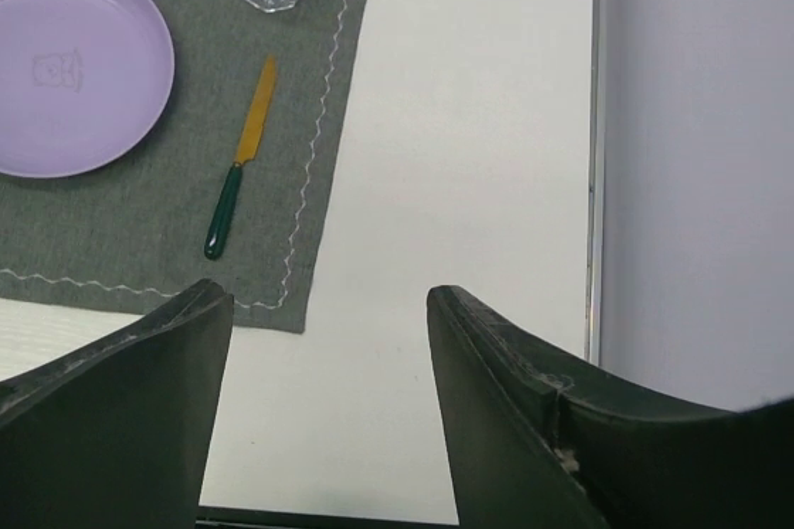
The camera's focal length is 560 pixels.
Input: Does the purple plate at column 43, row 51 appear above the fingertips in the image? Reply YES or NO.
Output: YES
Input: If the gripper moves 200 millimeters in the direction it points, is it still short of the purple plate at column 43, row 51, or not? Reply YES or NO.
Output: YES
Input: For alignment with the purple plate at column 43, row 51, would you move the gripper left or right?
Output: left
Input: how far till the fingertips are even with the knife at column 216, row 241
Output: 0.206 meters
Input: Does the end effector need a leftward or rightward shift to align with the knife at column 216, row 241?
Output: left
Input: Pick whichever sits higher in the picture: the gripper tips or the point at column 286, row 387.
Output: the gripper tips
